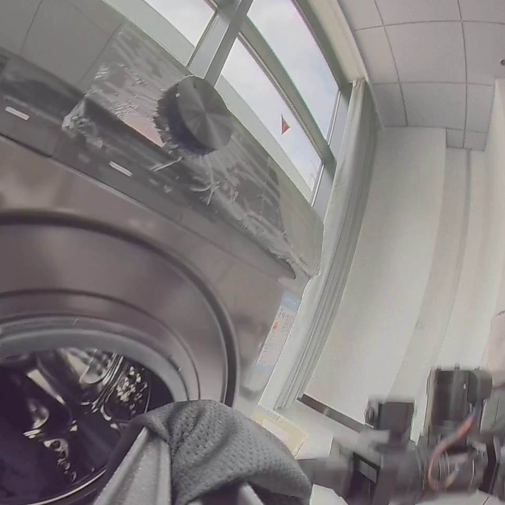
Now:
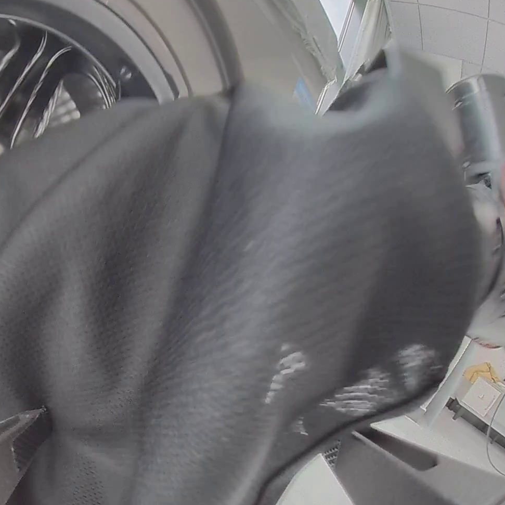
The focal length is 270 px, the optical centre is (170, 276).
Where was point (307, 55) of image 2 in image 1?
[292, 270]
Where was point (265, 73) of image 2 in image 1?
[253, 311]
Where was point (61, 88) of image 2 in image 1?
hidden
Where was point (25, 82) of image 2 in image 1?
hidden
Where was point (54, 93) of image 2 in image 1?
hidden
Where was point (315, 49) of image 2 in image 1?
[300, 263]
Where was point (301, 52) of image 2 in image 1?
[287, 271]
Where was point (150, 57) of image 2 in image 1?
[155, 355]
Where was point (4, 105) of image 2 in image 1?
hidden
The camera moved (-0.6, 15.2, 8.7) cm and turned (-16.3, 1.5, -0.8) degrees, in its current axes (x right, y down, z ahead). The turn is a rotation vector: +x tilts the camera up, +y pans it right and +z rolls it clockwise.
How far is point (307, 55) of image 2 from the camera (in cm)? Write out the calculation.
In image 1: (292, 270)
Lens distortion: too large to triangulate
Depth ≈ 23.3 cm
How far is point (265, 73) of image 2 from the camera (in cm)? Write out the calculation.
In image 1: (253, 311)
Lens distortion: too large to triangulate
Depth ≈ 21.6 cm
